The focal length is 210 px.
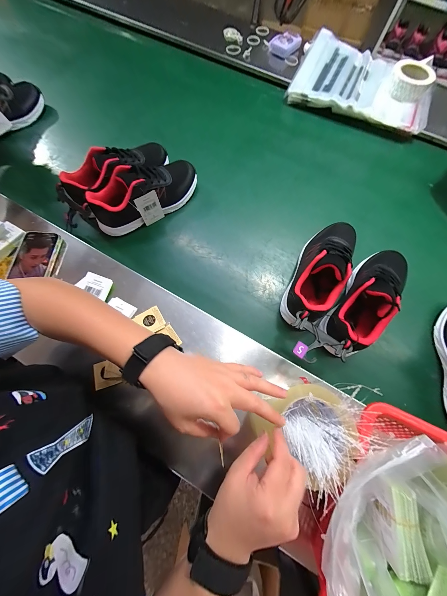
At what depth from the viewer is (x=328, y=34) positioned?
65.2 cm

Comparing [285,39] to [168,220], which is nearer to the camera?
[168,220]

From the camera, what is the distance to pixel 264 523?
18.2 centimetres

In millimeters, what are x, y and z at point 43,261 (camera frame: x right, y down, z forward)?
(-357, -72, 412)

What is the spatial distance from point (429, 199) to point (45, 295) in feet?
2.530

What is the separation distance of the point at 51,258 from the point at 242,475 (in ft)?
1.613

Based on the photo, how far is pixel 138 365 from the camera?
0.218m

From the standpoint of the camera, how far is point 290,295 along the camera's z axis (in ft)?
1.340

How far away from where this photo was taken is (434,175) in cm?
57.4

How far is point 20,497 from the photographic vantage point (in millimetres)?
163

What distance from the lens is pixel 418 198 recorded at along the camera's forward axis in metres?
0.483

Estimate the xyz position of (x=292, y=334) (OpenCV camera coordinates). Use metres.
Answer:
(0.140, 0.074, 0.423)

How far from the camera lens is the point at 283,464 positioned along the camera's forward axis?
0.670ft

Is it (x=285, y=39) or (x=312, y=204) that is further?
(x=285, y=39)

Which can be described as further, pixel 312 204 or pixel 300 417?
pixel 312 204

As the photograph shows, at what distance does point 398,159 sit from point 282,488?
32.81 inches

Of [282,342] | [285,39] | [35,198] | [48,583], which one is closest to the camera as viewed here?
[48,583]

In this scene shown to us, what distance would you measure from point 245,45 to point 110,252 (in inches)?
33.99

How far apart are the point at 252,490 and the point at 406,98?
0.995 m

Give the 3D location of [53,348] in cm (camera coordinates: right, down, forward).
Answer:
(-32.0, 9.5, 39.0)

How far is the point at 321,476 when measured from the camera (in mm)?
225

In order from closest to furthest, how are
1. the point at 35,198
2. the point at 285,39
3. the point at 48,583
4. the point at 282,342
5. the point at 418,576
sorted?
1. the point at 48,583
2. the point at 418,576
3. the point at 282,342
4. the point at 35,198
5. the point at 285,39

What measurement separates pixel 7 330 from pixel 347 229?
0.592 meters
